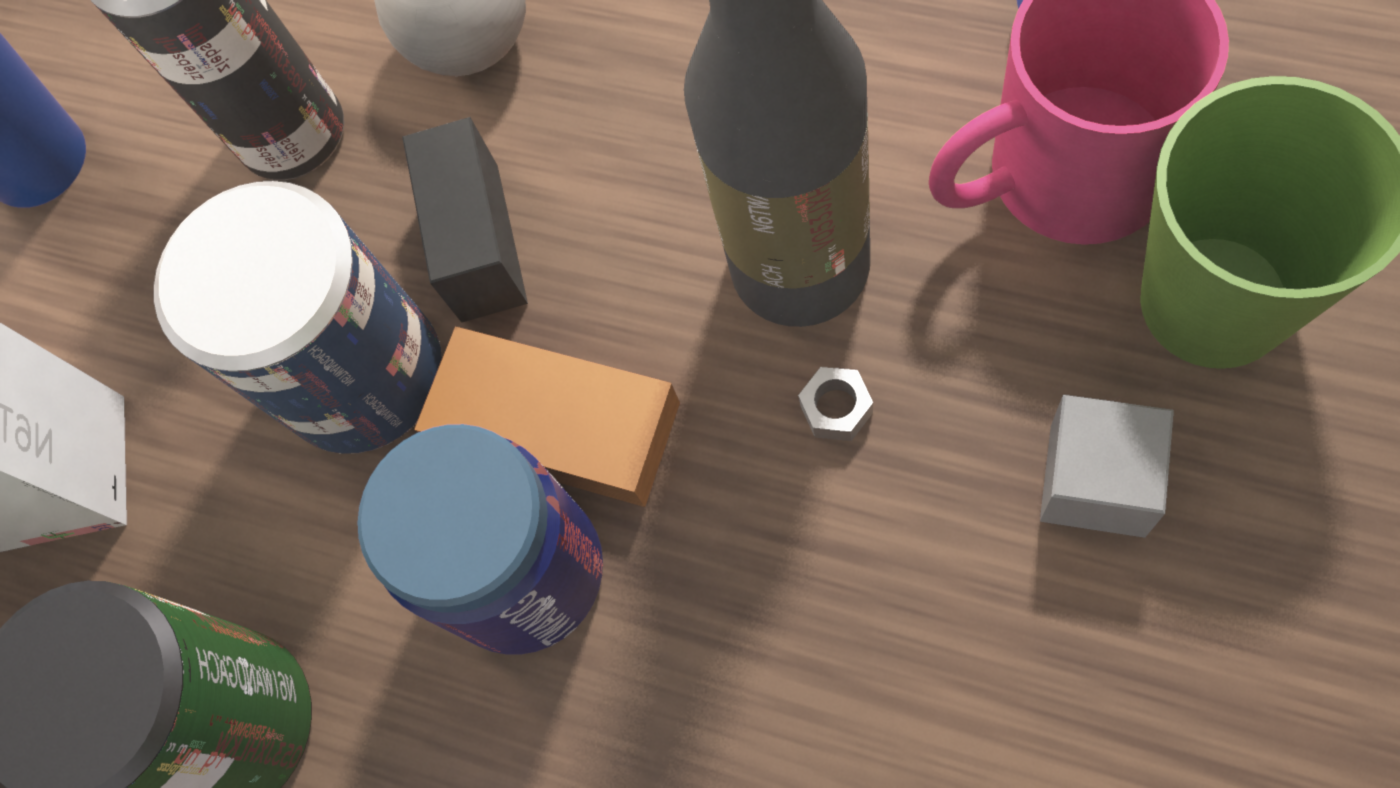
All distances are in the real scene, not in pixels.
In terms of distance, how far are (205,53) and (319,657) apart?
0.243 metres

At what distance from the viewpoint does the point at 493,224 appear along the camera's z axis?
532 mm

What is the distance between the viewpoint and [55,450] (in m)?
0.514

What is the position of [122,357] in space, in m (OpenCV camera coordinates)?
(-0.259, -0.016, 0.583)

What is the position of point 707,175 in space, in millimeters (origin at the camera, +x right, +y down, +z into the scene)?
(3, -76, 453)

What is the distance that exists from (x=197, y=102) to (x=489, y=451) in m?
0.219

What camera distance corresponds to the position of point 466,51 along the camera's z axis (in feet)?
1.860

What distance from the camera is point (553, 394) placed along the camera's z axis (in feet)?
1.716

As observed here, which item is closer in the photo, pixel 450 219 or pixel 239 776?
pixel 239 776

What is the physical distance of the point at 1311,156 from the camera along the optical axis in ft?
1.535

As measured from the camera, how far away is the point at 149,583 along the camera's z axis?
0.546 metres

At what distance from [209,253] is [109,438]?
0.451 ft

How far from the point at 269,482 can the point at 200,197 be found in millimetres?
148

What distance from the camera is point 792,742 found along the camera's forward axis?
1.608ft

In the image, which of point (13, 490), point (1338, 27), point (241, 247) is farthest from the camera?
point (1338, 27)

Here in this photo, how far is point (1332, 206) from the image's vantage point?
47.3 centimetres

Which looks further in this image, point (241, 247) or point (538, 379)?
point (538, 379)
